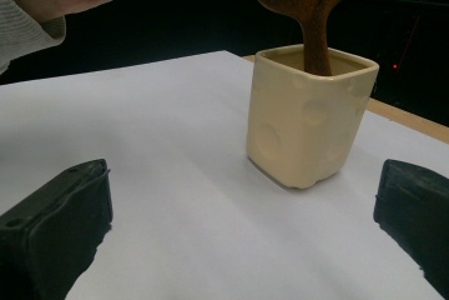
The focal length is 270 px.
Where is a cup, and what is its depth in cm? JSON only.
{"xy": [301, 118], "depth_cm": 20.7}
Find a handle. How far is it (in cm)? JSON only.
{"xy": [317, 38], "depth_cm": 22.1}
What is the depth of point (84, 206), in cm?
7.2
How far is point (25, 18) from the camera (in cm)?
20.4
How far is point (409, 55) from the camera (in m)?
1.61
